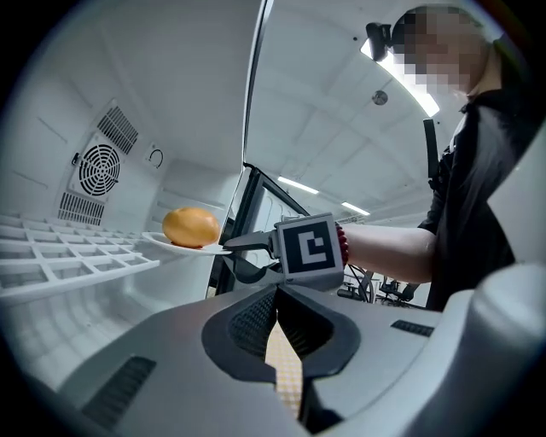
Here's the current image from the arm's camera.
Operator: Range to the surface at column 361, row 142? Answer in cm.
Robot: 240.5 cm
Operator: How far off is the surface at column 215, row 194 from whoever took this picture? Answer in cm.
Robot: 31.1 cm
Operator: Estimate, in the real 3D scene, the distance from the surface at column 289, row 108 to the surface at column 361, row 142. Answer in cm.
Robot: 179.5 cm
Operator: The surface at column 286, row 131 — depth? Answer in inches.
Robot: 107.2 in
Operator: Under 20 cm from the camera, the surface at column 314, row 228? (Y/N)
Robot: Y
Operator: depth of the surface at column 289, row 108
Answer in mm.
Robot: 2143 mm
